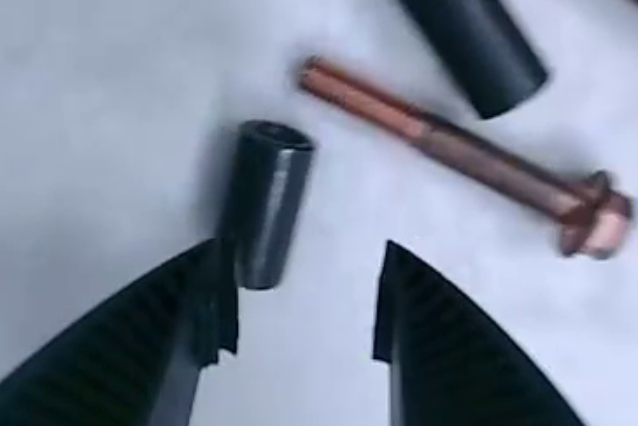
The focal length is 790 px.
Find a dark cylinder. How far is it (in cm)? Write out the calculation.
Location: (270, 163)
Edges: (242, 287), (280, 125)
Span in the image = sqrt((280 - 242)^2 + (287 - 125)^2) = 166 px
Actual span: about 3.6 cm
Distance from the camera = focal length * actual span / span in the image = 790 * 3.6 / 166 = 17.1 cm
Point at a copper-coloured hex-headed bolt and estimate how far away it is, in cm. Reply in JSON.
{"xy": [591, 214], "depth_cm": 15.9}
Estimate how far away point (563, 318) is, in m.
0.181
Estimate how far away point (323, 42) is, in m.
0.170
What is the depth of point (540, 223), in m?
0.175
